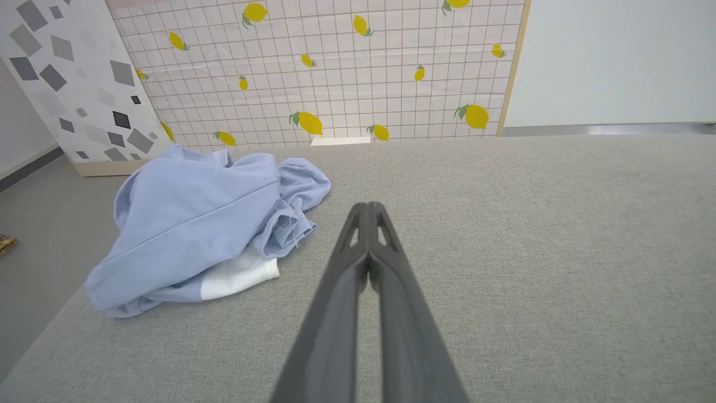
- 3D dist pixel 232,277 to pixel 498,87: 95.3 centimeters
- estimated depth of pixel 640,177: 34.6 centimeters
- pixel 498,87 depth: 88.5 centimeters
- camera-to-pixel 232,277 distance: 25.1 centimeters
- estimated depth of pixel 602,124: 111.9 centimeters
